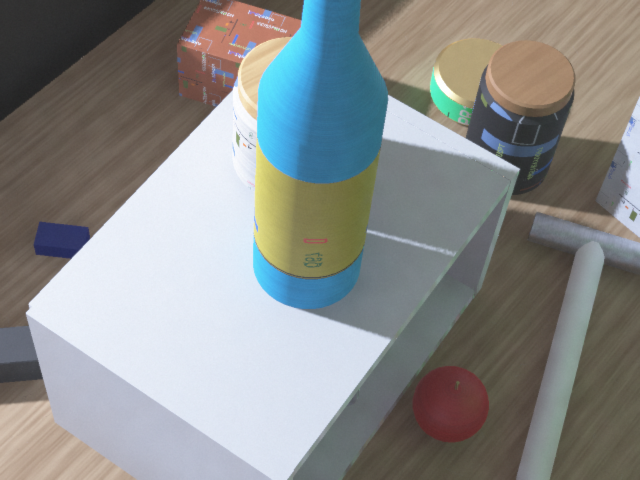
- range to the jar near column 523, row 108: 1058 millimetres.
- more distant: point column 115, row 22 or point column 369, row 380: Point column 115, row 22.
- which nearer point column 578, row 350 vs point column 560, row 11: Point column 578, row 350.
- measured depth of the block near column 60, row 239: 1089 millimetres.
